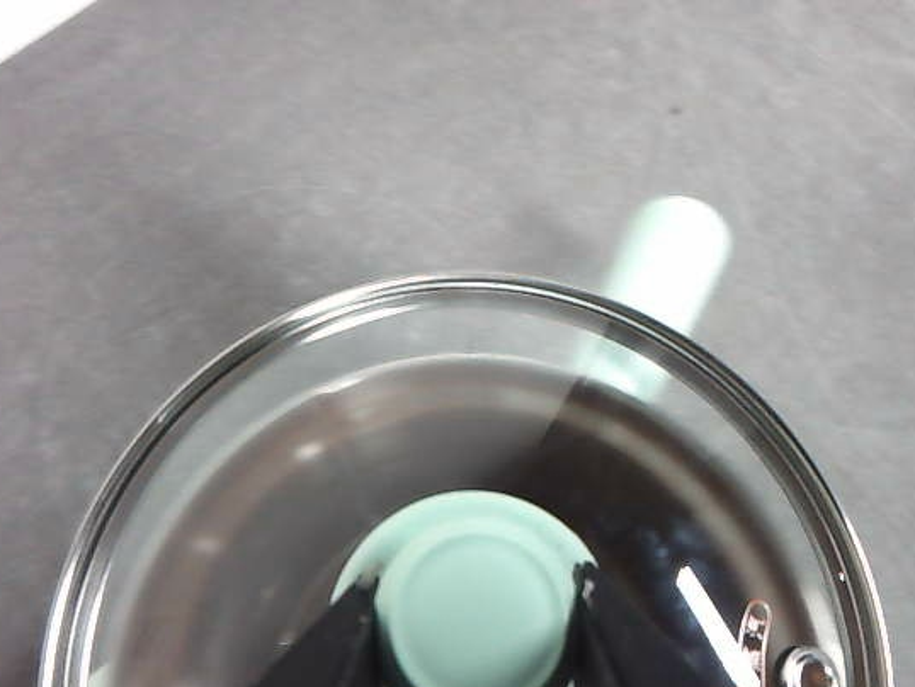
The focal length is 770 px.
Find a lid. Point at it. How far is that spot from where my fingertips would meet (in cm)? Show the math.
Where the fingertips would meet: pixel (483, 594), depth ~ 12.3 cm
Lid: pixel (458, 437), depth ~ 18.2 cm
Ahead = object depth - fingertip depth = 18.2 - 12.3 = 5.9 cm
Right of the fingertips ~ -0.5 cm
Down from the fingertips ~ -2.3 cm
Straight-line distance = sqrt(ahead**2 + right**2 + down**2) = sqrt(5.9**2 + (-0.5)**2 + (-2.3)**2) = 6.4 cm
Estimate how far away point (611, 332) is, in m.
0.18
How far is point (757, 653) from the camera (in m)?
0.16
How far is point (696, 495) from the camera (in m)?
0.17
